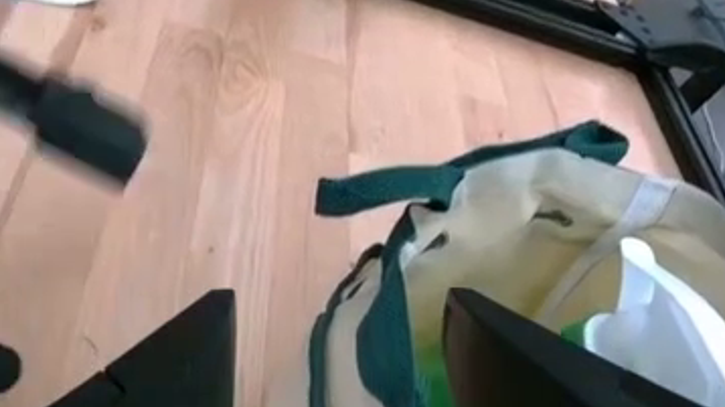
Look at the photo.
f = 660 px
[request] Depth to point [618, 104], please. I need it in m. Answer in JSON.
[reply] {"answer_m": 0.624}
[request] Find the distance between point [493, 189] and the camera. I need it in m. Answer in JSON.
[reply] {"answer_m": 0.236}
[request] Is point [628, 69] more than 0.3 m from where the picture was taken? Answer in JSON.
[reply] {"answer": true}
